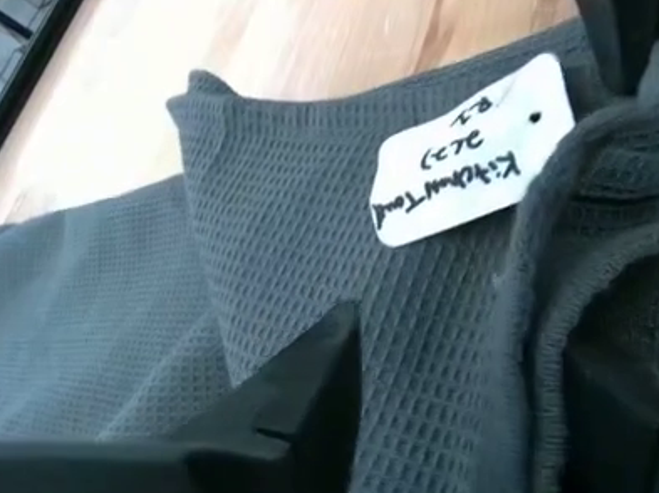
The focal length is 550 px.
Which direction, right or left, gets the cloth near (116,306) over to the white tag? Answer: right
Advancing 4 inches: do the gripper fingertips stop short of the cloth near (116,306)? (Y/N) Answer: Y
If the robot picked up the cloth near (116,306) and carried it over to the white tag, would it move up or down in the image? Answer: up
